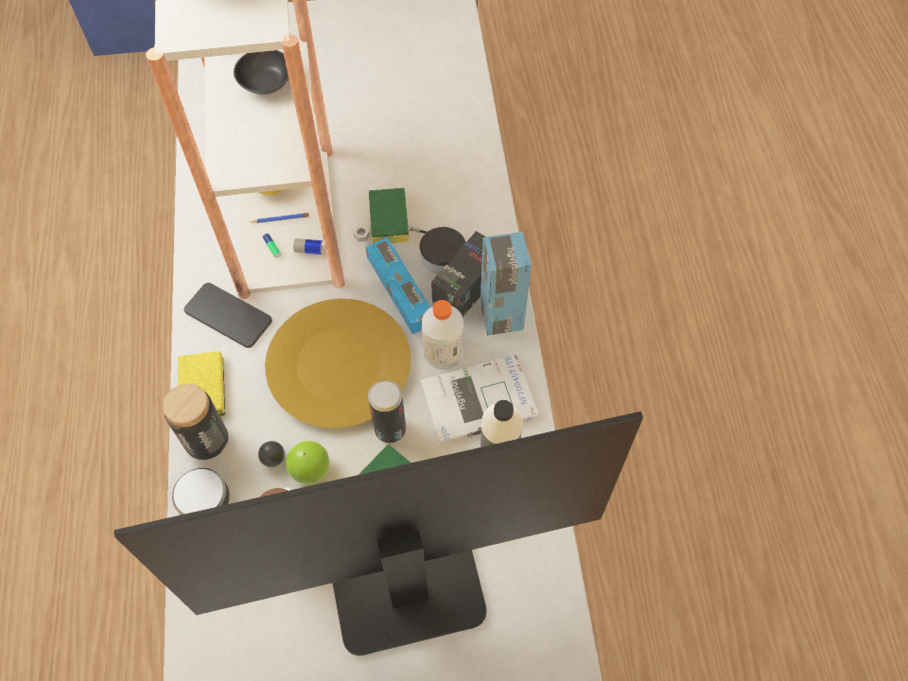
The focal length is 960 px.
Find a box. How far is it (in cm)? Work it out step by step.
Location: (504, 282)
Edge pixels: (482, 282), (528, 284)
Apparent size = √((528 − 482)² + (284 − 282)²) = 46 px
Actual size ≈ 7.6 cm
Depth = focal length × actual size ÷ apparent size = 960 × 7.6 ÷ 46 = 158.6 cm
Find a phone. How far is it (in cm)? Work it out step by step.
Location: (228, 315)
Edge pixels: (218, 331), (237, 298)
Apparent size = √((237 − 218)² + (331 − 298)²) = 38 px
Actual size ≈ 6.9 cm
Depth = focal length × actual size ÷ apparent size = 960 × 6.9 ÷ 38 = 174.3 cm
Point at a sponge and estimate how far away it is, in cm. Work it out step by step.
Location: (389, 215)
Edge pixels: (371, 217), (405, 214)
Apparent size = √((405 − 371)² + (217 − 214)²) = 34 px
Actual size ≈ 6.4 cm
Depth = focal length × actual size ÷ apparent size = 960 × 6.4 ÷ 34 = 180.7 cm
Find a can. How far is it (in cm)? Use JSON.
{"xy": [387, 410], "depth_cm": 147.0}
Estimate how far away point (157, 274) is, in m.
2.511
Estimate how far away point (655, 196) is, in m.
2.628
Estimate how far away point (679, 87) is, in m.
2.819
